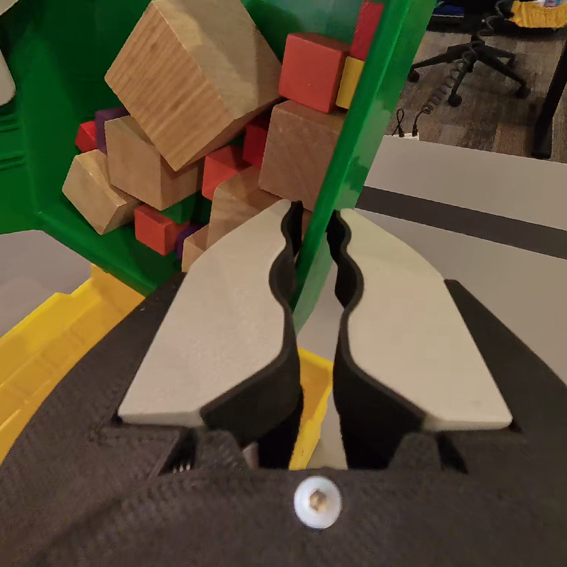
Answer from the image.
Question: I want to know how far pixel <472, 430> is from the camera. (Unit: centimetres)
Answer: 6.3

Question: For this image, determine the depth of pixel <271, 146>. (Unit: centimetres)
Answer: 15.3

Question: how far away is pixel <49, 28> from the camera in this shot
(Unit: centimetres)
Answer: 19.8

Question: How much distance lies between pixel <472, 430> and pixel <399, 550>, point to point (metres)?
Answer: 0.024

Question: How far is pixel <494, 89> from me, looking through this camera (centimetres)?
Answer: 199.6

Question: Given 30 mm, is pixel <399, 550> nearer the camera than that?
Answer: nope

